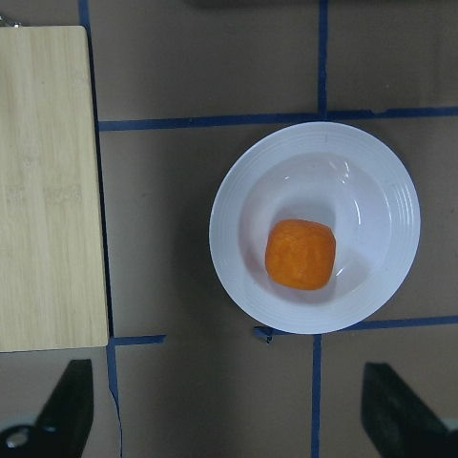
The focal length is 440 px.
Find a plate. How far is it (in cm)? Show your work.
Location: (329, 174)
Opposite edges: (314, 122), (314, 333)
Size in pixels = 333 - 122 = 211 px
Real size ≈ 22.3 cm
Distance = focal length · real size / size in pixels = 440 · 22.3 / 211 = 46.5 cm
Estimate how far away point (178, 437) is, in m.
0.531
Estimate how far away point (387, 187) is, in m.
0.457
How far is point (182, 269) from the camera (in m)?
0.492
